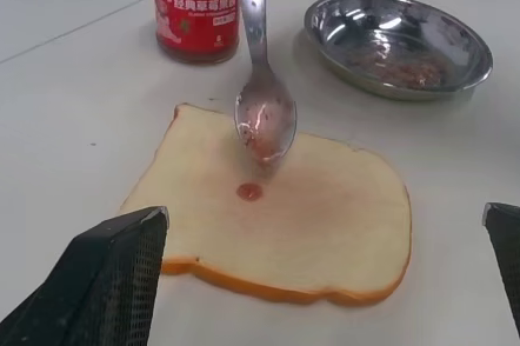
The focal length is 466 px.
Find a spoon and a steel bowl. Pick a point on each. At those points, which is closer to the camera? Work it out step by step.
Spoon: pixel (262, 70), depth: about 21.4 cm
Steel bowl: pixel (397, 41), depth: about 36.3 cm
Compare the depths: 21.4 < 36.3
Answer: spoon
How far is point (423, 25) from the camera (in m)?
0.368
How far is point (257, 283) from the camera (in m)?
0.191
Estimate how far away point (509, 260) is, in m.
0.092
